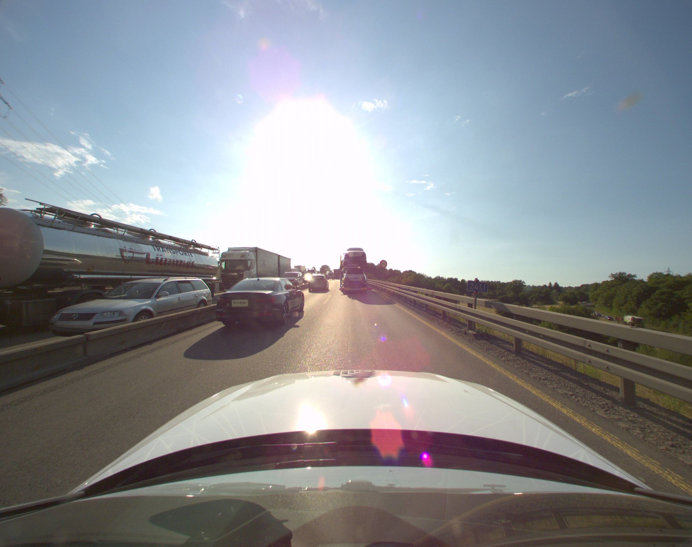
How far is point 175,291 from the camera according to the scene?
8.53 meters

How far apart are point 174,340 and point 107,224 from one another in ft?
22.7

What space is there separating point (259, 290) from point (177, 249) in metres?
10.4

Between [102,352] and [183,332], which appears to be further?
[183,332]

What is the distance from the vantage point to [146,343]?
5.87 metres

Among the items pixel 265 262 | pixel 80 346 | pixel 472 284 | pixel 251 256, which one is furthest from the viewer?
pixel 265 262

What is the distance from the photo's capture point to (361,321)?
27.8ft

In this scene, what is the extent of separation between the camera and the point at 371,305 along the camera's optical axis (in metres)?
13.0

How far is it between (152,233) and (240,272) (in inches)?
385

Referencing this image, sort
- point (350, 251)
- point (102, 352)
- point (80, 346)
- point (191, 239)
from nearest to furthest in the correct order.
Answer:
point (80, 346), point (102, 352), point (191, 239), point (350, 251)

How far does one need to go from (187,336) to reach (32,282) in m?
5.32

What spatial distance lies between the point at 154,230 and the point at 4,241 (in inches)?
221

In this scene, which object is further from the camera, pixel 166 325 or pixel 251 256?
pixel 251 256

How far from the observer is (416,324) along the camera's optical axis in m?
7.78

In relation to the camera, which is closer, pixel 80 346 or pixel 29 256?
pixel 80 346

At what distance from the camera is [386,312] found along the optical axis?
1049 centimetres

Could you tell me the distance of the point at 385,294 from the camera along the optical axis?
786 inches

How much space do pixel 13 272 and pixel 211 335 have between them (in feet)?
19.2

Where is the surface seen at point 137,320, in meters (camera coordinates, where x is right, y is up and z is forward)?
(-5.45, -1.23, 6.59)

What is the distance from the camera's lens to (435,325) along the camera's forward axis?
25.2 ft

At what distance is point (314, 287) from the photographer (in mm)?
23760

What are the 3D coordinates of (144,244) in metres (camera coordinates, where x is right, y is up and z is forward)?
(-9.05, 1.19, 11.37)

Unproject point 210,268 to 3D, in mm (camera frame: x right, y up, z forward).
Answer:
(-8729, 239, 16059)
